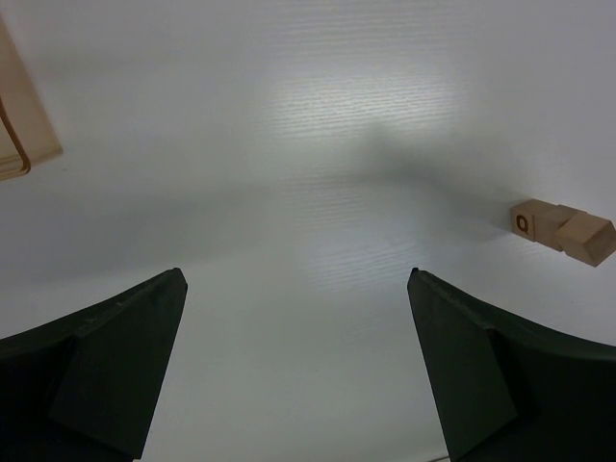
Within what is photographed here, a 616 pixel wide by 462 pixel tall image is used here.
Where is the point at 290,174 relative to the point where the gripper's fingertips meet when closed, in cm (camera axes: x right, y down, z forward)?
(-1.1, -6.6, 16.6)

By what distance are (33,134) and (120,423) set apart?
0.785 feet

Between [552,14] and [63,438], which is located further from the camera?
[552,14]

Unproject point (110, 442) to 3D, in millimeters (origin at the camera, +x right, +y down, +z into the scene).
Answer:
(-52, 54, 96)

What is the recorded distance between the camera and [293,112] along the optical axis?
0.30 metres

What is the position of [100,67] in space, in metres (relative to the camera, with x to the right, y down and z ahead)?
(-0.147, -0.114, 0.260)

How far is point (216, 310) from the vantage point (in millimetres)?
338

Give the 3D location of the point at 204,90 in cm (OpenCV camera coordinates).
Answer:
(-8.0, -10.5, 28.1)

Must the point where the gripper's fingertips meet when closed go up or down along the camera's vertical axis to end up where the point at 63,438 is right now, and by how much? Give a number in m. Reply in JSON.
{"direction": "down", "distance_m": 0.025}

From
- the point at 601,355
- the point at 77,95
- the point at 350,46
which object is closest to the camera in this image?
the point at 601,355

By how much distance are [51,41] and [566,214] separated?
1.395 feet

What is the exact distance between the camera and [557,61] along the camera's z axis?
13.43 inches

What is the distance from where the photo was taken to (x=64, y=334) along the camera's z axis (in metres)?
0.08

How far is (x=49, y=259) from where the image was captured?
29.1cm

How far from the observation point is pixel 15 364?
65 millimetres

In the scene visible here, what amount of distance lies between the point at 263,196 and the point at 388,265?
0.457 ft

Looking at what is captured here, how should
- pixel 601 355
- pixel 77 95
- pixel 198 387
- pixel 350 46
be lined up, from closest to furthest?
pixel 601 355, pixel 77 95, pixel 350 46, pixel 198 387

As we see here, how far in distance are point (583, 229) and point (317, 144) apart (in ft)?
0.76

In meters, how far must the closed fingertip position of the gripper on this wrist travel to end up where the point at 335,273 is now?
0.21

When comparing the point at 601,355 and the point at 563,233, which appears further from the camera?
the point at 563,233

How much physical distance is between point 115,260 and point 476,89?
340mm

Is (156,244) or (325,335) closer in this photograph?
(156,244)

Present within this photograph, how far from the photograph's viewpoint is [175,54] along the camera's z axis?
268 millimetres

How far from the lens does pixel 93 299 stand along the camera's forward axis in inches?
12.16

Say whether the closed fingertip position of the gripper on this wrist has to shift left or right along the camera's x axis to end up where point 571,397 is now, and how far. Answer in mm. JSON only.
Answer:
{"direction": "right", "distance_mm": 48}

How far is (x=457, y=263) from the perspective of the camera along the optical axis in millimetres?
385
